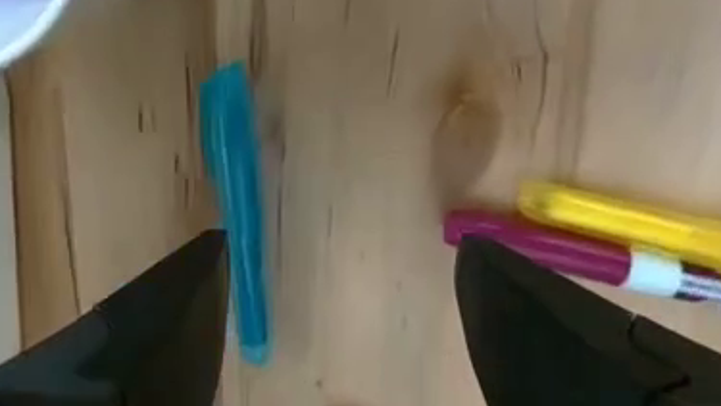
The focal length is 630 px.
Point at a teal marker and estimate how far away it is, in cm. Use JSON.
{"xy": [235, 208], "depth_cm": 16.7}
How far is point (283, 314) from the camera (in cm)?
18.2
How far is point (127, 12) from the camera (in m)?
0.16
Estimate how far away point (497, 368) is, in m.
0.09
